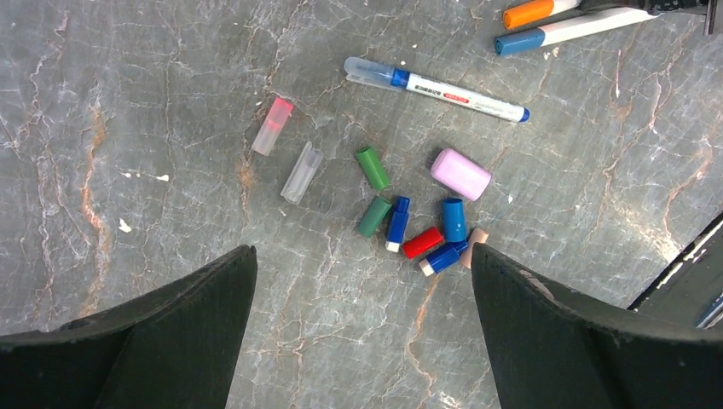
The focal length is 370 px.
Q: From where the camera sits, does the spot at (x=209, y=230) lie nearer than the spot at (x=28, y=391)?
(A) Yes
(B) No
A: B
Q: In three-dimensional space, how far apart are the spot at (x=361, y=334) and the spot at (x=292, y=50)?
(A) 0.848 meters
(B) 0.436 meters
(C) 0.224 meters
A: C
Q: What's the distance to the spot at (x=361, y=334) from the camera position?
(A) 0.167 meters
(B) 0.307 meters
A: B
Q: Find the distance between the spot at (x=292, y=50) and the camera.
(A) 0.482 meters
(B) 0.244 meters
A: B
Q: Judging from the image, how far is the spot at (x=28, y=391) from the spot at (x=324, y=63)?
(A) 0.434 meters
(B) 0.231 meters
(C) 0.123 meters
(D) 0.815 meters
A: B
